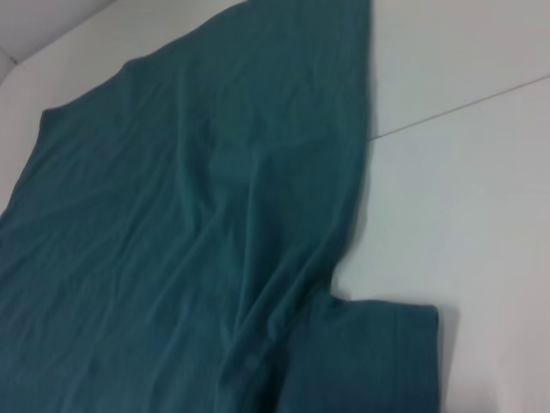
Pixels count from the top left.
Query: How far from the camera would you say the spot at pixel x=110, y=108 is? Reply in plain English.
Result: 69.2 cm.
Query: How far from the camera would you say the spot at pixel x=502, y=289 is? Reply in plain English.
Result: 26.5 cm.
Query: How far from the camera would you say the spot at pixel x=63, y=260 is? Reply in plain English.
Result: 53.1 cm.
